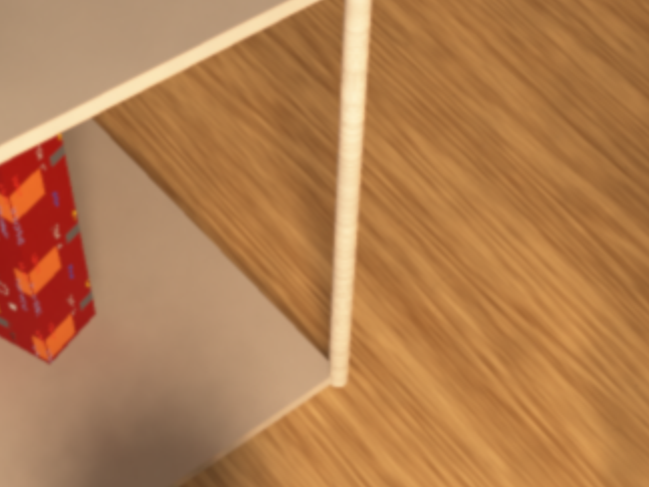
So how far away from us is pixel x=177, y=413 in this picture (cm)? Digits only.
70.8
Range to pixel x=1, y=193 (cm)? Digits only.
62.3
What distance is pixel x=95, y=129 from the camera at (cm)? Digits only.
82.5
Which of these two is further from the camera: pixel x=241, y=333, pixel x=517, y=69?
pixel x=517, y=69
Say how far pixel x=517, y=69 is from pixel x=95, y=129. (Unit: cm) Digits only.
26.1
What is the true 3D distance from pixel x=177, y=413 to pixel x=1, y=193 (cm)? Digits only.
15.1
